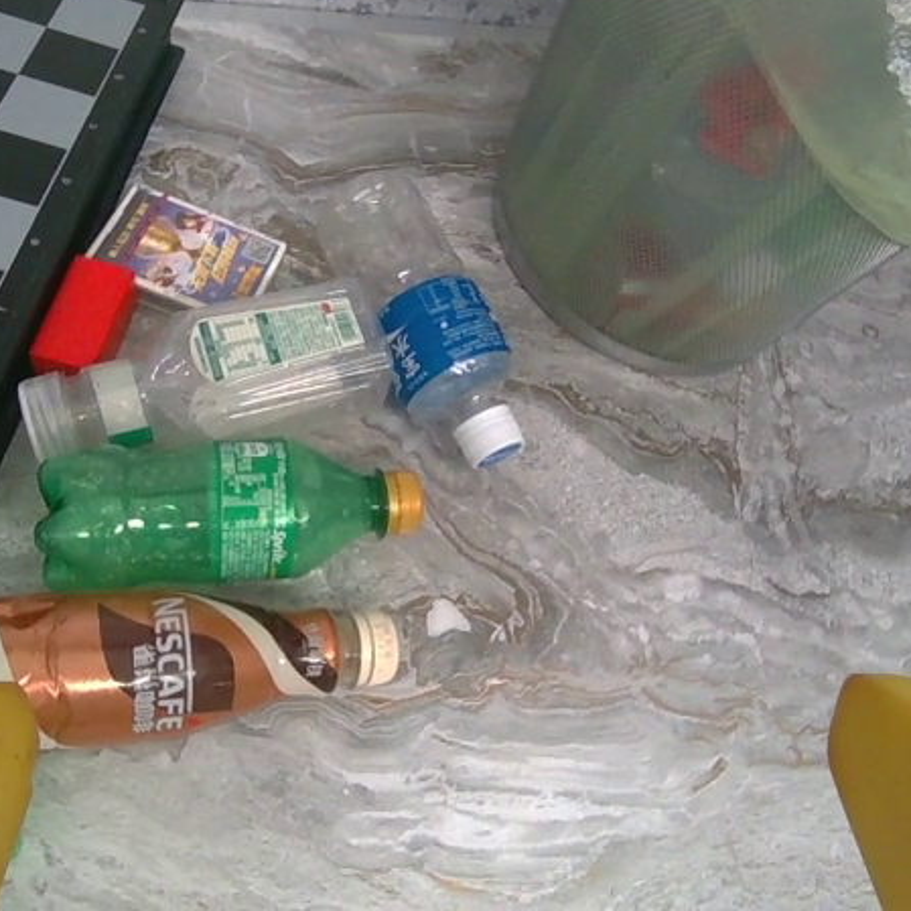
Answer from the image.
Question: If the printed card at (191, 244) and the white cap at (489, 437) swapped places, would the printed card at (191, 244) end up farther right in the picture?
Answer: yes

Question: Which of the gripper's sides, right or left, faces the printed card at (191, 244) from the wrist camera's view?
Answer: left

Question: To line the small blue-labelled bottle at (445, 343) up vertically with the red block at (84, 315) in the picture, must the small blue-labelled bottle at (445, 343) slide to the right?
Answer: no

Question: Mirror this picture across its horizontal midline: is the red block at (84, 315) now left or right of centre?
Answer: left

